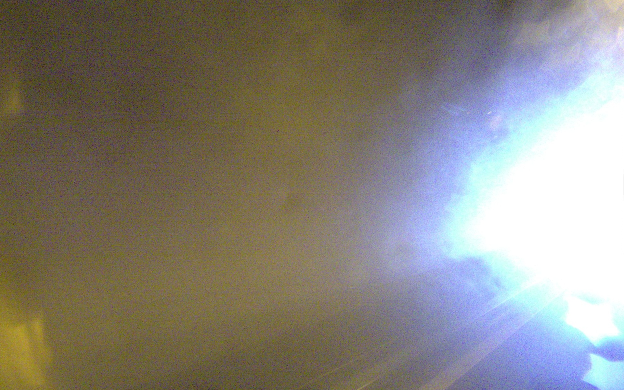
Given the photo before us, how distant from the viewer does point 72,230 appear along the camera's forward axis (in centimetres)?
241

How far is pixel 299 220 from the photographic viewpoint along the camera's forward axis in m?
3.85

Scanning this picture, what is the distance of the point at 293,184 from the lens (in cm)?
383

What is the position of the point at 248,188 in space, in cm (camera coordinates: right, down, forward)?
(-63, -3, 344)

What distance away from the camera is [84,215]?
8.13ft

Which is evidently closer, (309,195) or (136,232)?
(136,232)

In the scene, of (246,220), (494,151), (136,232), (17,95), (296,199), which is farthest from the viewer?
(494,151)

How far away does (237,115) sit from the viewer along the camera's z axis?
11.0 feet

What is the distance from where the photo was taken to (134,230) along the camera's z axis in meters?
2.70

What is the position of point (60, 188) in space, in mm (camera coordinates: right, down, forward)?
(-1840, -17, 2396)

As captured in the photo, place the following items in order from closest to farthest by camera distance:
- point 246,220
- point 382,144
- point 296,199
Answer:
1. point 246,220
2. point 296,199
3. point 382,144

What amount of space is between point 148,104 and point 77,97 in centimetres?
50

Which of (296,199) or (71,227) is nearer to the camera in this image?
(71,227)

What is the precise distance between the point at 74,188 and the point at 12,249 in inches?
20.9

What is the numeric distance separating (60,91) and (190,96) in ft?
3.23

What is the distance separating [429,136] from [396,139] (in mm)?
1048

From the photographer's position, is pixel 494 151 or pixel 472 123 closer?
pixel 472 123

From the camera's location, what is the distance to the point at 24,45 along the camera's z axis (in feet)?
7.33

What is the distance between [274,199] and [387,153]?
223 centimetres

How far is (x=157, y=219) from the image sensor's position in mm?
2830

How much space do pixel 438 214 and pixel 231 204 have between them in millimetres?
4188

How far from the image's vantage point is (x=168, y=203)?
289 centimetres

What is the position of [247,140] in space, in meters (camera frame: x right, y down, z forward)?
(-0.64, -0.52, 3.43)
